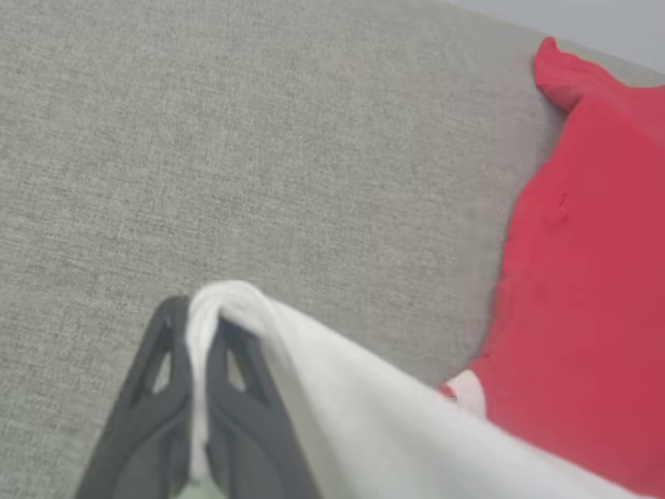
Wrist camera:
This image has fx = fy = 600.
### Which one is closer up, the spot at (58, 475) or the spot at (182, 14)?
spot at (58, 475)

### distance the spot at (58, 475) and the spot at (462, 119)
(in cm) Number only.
23.1

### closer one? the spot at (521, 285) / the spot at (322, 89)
spot at (521, 285)

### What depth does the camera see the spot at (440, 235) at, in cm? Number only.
22.5

